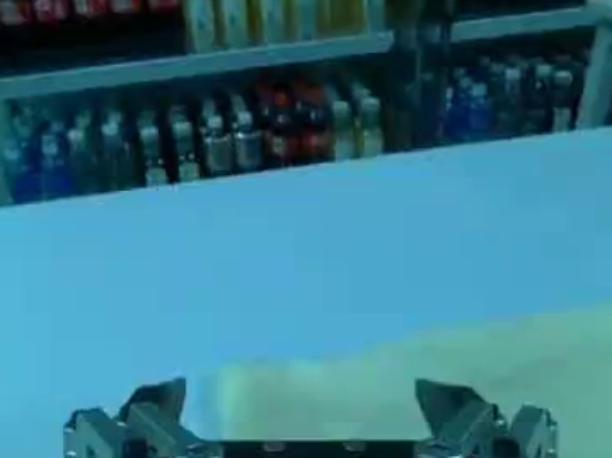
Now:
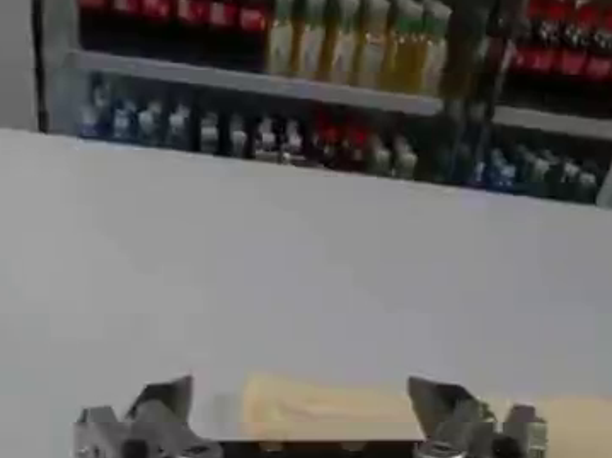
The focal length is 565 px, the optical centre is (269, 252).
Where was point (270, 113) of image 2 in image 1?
[210, 93]
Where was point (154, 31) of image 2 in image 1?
[56, 38]
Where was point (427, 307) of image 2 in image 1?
[484, 346]
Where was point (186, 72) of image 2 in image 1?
[105, 74]
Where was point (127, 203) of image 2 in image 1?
[54, 295]
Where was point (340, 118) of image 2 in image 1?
[287, 78]
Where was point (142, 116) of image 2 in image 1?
[71, 135]
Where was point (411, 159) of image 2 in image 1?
[373, 103]
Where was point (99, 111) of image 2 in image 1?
[24, 141]
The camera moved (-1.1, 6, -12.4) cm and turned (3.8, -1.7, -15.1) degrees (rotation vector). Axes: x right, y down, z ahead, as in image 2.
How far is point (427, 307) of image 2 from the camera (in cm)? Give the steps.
Same point in image 1: (484, 346)
Lens distortion: small
Without the rotation = (484, 346) rotated by (-3.8, 1.7, 15.1) degrees = (469, 443)
Disparity in y = 443 - 307 = 136 px
Pixels from centre = 443 - 252 = 191 px
Depth = (focal length × move down - pixels from centre × move ahead) / disparity = (565 × 6 - 191 × (-12.4)) / 136 = (3390 - (-2368.4)) / 136 = 5758.4 / 136 = 42.3 cm
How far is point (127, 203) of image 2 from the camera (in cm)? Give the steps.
Same point in image 1: (54, 295)
Lens distortion: small
Without the rotation = (54, 295) rotated by (-3.8, 1.7, 15.1) degrees = (63, 277)
Disparity in y = 277 - 203 = 74 px
Pixels from centre = 277 - 252 = 25 px
Depth = (focal length × move down - pixels from centre × move ahead) / disparity = (565 × 6 - 25 × (-12.4)) / 74 = (3390 - (-310)) / 74 = 3700 / 74 = 50.0 cm
